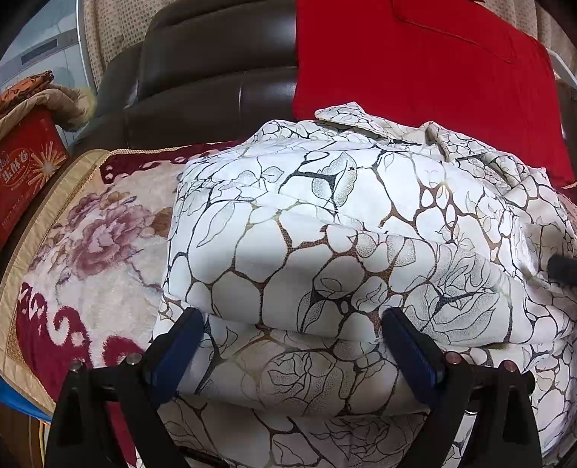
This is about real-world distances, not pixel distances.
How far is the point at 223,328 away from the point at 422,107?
0.494m

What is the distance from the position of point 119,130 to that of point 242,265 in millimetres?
685

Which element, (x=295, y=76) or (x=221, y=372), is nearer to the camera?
(x=221, y=372)

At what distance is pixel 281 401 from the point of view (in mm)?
81

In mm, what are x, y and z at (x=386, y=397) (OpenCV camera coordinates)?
(42, 69, 75)

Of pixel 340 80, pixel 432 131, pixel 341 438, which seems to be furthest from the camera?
pixel 340 80

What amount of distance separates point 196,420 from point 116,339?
9.6 cm

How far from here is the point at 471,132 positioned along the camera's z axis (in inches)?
13.58

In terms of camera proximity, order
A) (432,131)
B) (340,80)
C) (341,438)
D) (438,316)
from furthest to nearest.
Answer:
(340,80)
(432,131)
(438,316)
(341,438)

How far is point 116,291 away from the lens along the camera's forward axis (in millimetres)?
155

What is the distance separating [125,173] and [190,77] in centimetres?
30.2

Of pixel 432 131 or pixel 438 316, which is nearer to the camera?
pixel 438 316

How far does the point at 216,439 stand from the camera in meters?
0.074

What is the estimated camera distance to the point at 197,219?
11.3cm

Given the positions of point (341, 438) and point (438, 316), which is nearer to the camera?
point (341, 438)

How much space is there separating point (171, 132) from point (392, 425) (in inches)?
23.52

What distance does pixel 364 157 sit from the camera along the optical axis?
0.427ft

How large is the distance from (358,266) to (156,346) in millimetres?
88

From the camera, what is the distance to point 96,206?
27.9cm

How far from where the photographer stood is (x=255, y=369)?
89mm

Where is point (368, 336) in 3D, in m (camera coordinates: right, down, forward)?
(0.037, 0.047, 0.096)

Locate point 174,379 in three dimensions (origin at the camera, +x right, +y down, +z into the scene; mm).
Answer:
(-43, 54, 68)

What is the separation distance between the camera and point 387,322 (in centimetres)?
9.3
